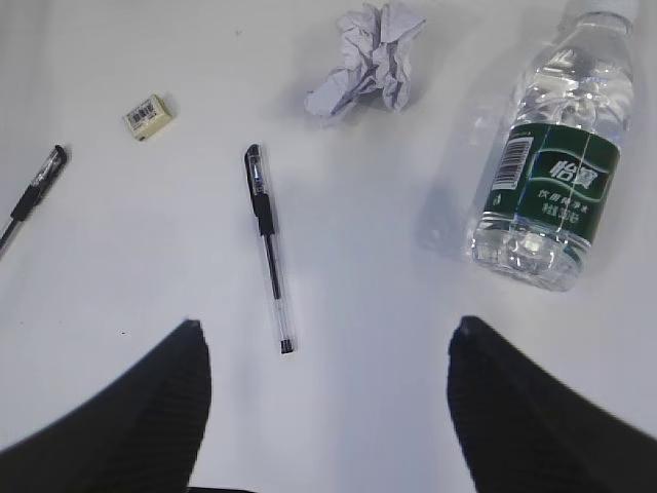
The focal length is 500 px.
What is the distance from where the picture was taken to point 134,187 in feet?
1.305

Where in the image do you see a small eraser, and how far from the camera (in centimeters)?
[145,115], 39.2 centimeters

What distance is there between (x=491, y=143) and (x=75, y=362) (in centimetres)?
34.4

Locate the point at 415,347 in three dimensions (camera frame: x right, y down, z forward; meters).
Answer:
(0.055, 0.078, 0.327)

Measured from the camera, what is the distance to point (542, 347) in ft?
1.014

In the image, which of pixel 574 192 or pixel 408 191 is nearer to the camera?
pixel 574 192

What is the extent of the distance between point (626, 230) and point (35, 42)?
0.489m

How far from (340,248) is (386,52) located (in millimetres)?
131

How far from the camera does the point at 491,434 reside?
0.308 ft

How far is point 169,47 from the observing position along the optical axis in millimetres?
411

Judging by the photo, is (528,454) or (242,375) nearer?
(528,454)

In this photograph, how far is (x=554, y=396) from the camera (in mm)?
83

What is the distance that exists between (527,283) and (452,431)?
102 millimetres

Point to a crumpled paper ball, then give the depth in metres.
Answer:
[370,61], 0.321 metres

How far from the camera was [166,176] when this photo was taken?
15.45 inches

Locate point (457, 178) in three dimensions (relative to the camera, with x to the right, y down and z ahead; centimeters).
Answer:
(8.5, -3.3, 33.8)

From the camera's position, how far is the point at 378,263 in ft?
1.121

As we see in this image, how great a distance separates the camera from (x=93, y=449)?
0.069 meters

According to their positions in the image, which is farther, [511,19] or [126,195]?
[126,195]
